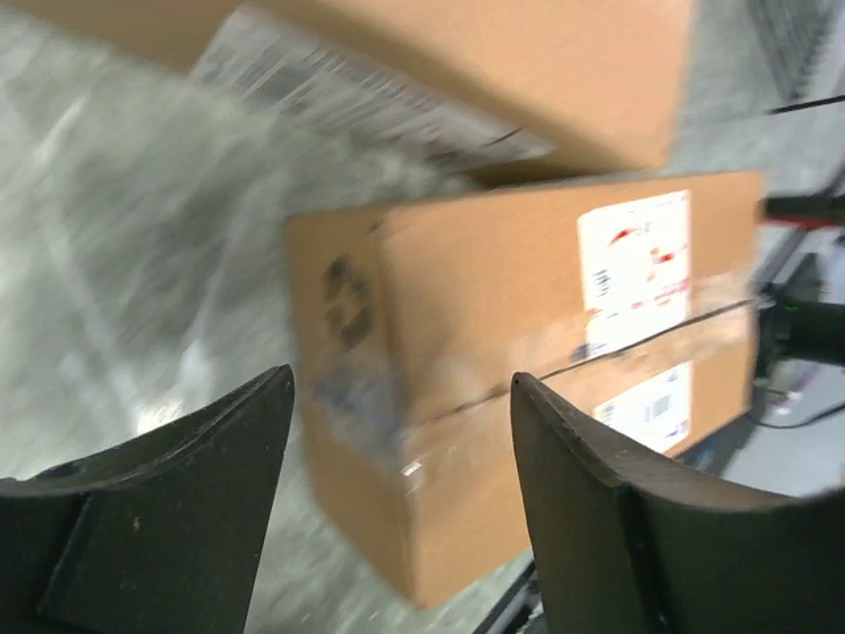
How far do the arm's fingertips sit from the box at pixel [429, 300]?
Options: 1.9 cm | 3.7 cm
3.7 cm
